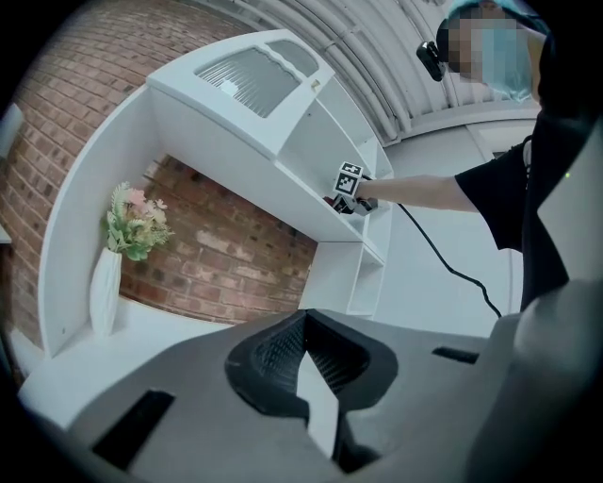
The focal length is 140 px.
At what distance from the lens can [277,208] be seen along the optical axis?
466 mm

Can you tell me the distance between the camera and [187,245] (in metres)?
0.401

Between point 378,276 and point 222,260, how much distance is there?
0.712 meters

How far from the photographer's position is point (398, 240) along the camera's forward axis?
945 mm

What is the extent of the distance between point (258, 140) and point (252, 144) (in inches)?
0.70

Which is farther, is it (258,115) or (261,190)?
(261,190)

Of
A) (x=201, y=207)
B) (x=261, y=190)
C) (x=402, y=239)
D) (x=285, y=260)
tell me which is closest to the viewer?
(x=261, y=190)

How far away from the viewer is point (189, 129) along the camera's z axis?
20.3 cm

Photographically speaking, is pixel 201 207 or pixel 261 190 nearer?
pixel 261 190

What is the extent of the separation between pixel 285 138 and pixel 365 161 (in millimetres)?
435

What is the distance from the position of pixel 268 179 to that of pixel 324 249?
0.405m

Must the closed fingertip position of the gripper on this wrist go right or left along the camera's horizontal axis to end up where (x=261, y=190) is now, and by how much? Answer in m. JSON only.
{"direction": "left", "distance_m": 0.127}

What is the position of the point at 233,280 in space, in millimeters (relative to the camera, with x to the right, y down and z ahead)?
(-269, 157, 500)

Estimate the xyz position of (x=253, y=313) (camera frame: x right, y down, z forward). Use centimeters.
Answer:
(-21.1, 31.5, 54.8)

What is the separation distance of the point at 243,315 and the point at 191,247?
1.090 feet

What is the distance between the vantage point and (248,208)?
1.769ft

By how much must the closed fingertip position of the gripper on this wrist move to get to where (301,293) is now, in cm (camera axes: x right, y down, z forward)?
(-2.1, 23.0, 60.6)

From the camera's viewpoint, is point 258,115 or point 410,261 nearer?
point 258,115

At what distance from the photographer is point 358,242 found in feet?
1.719

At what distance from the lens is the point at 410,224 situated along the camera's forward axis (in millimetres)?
916

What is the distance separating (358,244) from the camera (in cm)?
52.1

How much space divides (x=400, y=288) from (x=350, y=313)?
588 millimetres

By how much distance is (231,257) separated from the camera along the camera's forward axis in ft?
1.636

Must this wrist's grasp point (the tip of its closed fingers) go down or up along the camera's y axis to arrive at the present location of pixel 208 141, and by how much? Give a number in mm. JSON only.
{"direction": "up", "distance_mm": 262}

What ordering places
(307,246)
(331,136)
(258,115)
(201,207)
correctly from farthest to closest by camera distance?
(307,246), (331,136), (201,207), (258,115)

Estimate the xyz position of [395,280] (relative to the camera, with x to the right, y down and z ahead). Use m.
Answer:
(0.625, 0.280, 0.855)

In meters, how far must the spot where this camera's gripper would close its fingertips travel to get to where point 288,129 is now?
0.328
